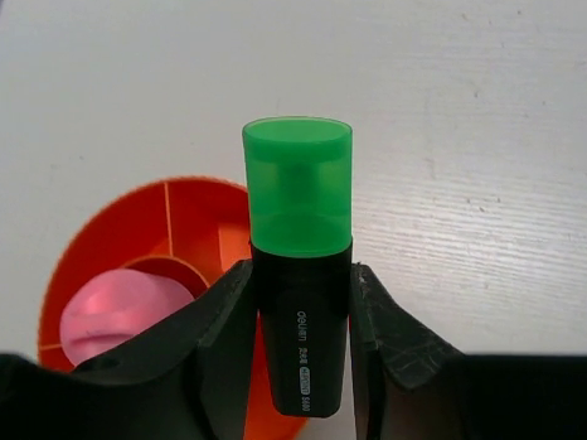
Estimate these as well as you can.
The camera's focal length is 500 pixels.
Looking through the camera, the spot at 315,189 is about 120mm away.
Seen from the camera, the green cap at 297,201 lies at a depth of 121mm.
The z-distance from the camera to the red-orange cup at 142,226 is 287mm.
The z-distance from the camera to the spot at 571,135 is 303mm.
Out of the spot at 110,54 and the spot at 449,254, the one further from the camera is the spot at 110,54.
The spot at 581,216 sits 292mm from the camera.
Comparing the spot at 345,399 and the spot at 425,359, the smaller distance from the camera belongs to the spot at 425,359.
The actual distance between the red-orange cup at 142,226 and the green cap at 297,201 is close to 187mm.
